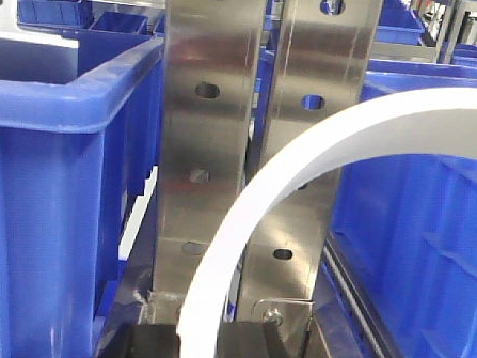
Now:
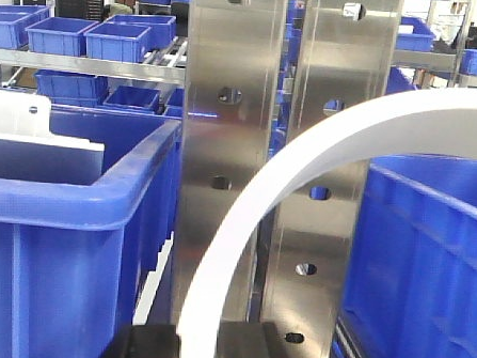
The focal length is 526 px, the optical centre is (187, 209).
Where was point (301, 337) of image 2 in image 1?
[289, 253]
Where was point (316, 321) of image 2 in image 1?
[304, 239]
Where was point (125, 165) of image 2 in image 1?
[104, 69]
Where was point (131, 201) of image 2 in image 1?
[111, 104]
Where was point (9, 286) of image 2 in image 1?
out of view
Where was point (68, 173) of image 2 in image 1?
[41, 73]
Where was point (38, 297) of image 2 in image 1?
[14, 208]
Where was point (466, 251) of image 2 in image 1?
[463, 163]
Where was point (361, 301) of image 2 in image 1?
[350, 223]
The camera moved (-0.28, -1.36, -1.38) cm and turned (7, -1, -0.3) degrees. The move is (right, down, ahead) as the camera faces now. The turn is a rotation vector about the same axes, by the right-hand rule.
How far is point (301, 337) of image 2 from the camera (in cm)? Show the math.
Match in image 1: (289, 253)
Lens distortion: small
Without the rotation = (289, 253) rotated by (-7, 1, 0.3) degrees = (300, 320)
Disparity in y = 320 - 337 = -17 px
Pixels from centre = 320 - 209 = 111 px
Depth = (focal length * move down - pixels from centre * move ahead) / disparity = (526 * (-1.36) - 111 * (-1.38)) / (-17) = (-715.36 - (-153.18)) / (-17) = -562.18 / (-17) = 33.1 cm
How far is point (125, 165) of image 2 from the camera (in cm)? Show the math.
Match in image 1: (104, 69)
Lens distortion: small
Without the rotation = (104, 69) rotated by (-7, 1, 0.3) degrees = (116, 136)
Disparity in y = 136 - 165 = -29 px
Pixels from centre = 136 - 209 = -73 px
Depth = (focal length * move down - pixels from centre * move ahead) / disparity = (526 * (-1.36) - (-73) * (-1.38)) / (-29) = (-715.36 - 100.74) / (-29) = -816.1 / (-29) = 28.1 cm
